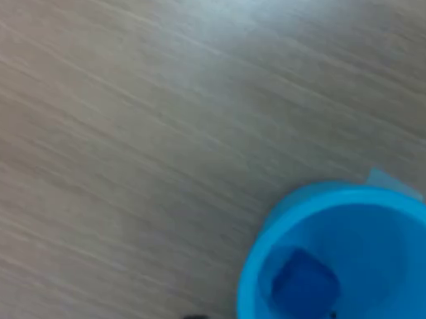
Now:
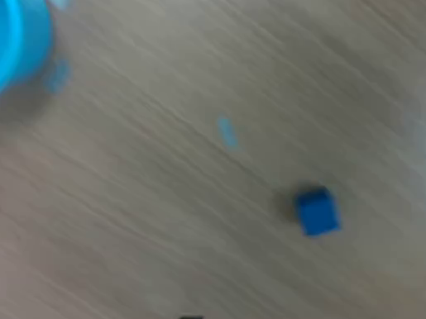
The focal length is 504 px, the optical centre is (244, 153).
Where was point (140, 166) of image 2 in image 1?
out of view
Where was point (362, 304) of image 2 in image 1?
out of view
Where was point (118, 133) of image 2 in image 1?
out of view
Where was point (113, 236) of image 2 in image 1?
out of view
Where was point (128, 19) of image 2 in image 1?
out of view
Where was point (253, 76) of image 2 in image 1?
out of view
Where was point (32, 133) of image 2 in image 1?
out of view
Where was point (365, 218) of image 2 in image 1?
out of view
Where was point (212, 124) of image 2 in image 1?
out of view
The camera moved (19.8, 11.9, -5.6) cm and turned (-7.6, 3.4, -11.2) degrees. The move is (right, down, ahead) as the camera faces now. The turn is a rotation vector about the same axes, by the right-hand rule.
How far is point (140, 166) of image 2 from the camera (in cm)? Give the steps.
In image 1: out of view, so can't triangulate
Depth by eye ≈ 37.6 cm
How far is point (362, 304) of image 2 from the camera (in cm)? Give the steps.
In image 1: out of view, so can't triangulate
Depth by eye ≈ 40.6 cm
